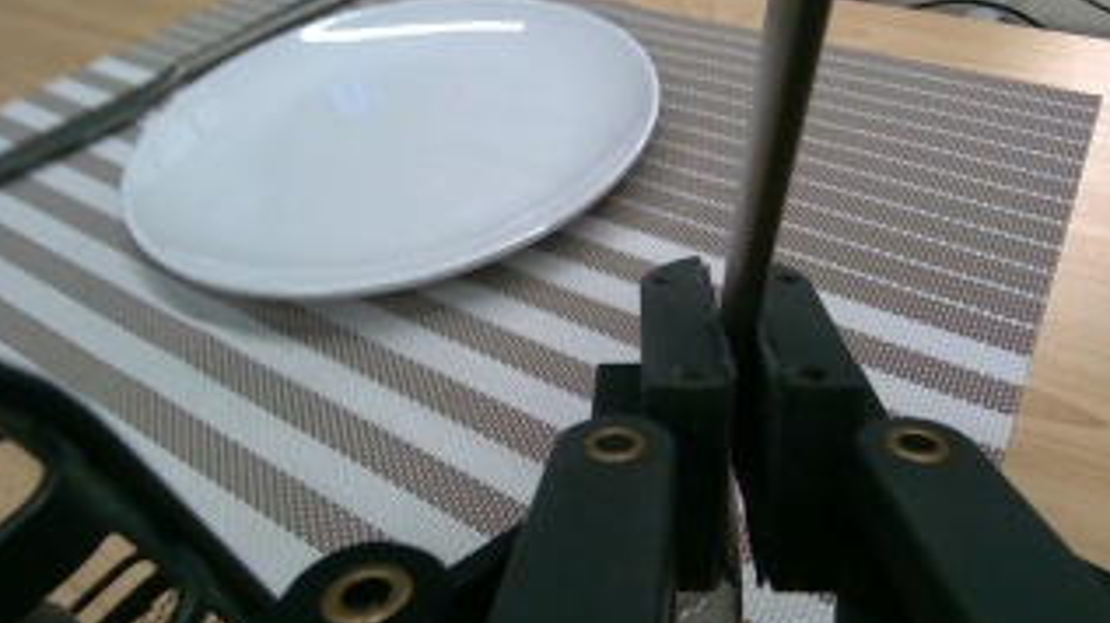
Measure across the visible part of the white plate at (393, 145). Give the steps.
Real size ~ 19.5 cm
Opposite edges: (124, 213), (658, 80)
Size in pixels = sqrt((658 - 124)**2 + (213 - 80)**2) = 550 px
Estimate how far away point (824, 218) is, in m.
0.259
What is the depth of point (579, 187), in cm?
25.3
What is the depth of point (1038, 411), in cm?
19.9
